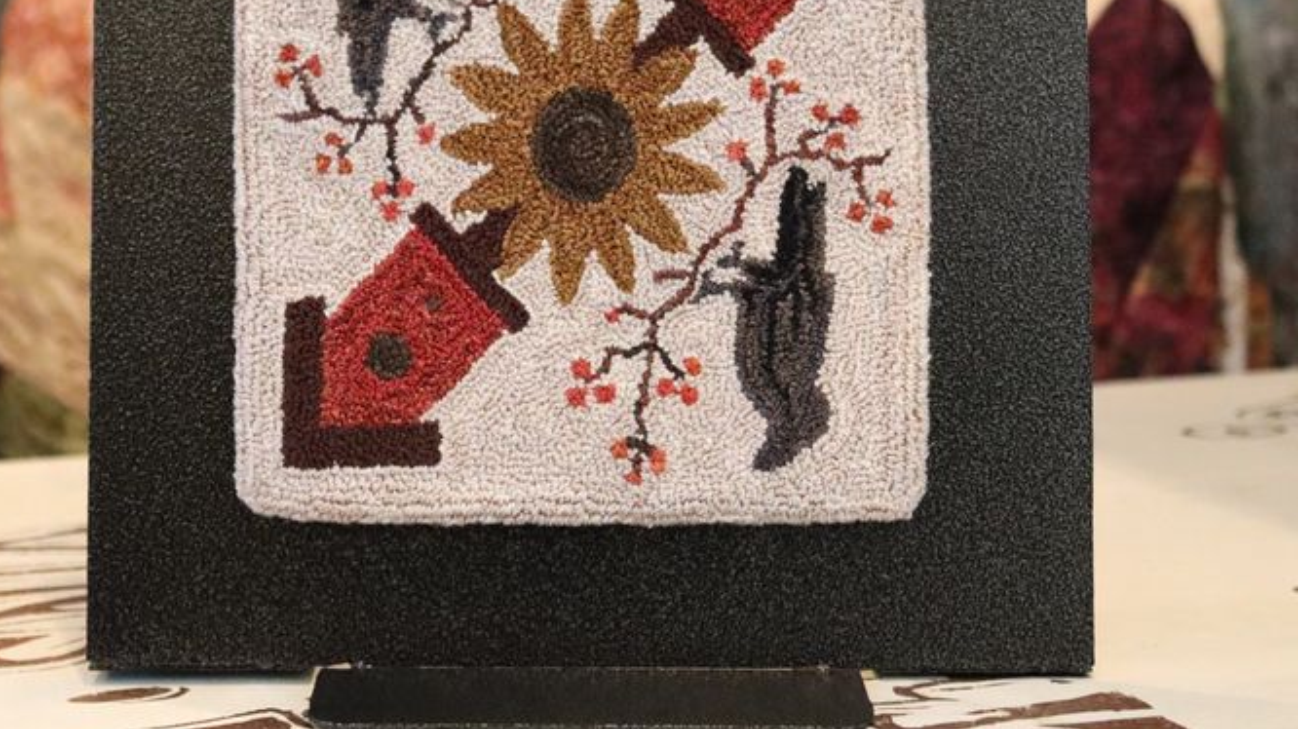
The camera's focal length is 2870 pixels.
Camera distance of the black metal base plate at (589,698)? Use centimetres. 68.7 centimetres
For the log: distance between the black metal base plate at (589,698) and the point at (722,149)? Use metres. 0.136 metres
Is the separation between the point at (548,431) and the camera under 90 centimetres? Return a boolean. True
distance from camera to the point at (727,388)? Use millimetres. 703 millimetres
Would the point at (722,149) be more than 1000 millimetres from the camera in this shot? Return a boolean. False
